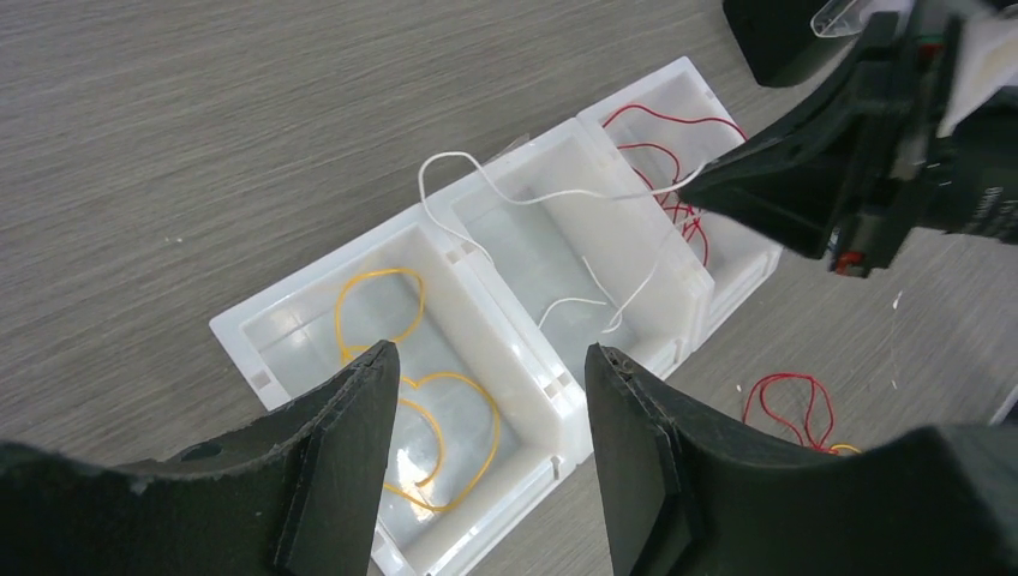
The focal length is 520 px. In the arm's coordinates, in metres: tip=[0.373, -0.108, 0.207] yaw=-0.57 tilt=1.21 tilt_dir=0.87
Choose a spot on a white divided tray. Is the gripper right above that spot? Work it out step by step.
White divided tray: pixel (672, 93)
Spot straight below the gripper: (401, 409)
Gap right in the picture: about 0.179 m
Gap up in the picture: about 0.232 m
Picture right, in the arm's axes = (cos(yaw), sin(yaw)) = (cos(-0.57), sin(-0.57)) = (0.842, -0.540)
Picture up, in the arm's axes = (-sin(yaw), cos(yaw)) = (0.540, 0.842)
Move = gap right * picture right + gap up * picture up = 0.179 * (0.842, -0.540) + 0.232 * (0.540, 0.842) = (0.276, 0.099) m
Target = tip + move = (0.373, -0.108) + (0.276, 0.099) = (0.649, -0.009) m
Distance to move = sqrt(0.276^2 + 0.099^2) = 0.293 m
Lined up (within 0.02 m)? 0.293 >= 0.02, so no
